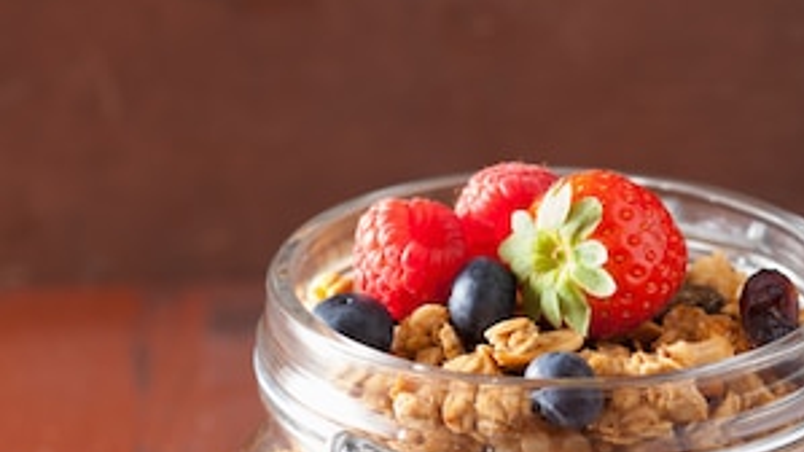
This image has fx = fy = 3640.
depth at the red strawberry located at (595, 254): 57.2 centimetres
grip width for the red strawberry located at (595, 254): 2.6 centimetres
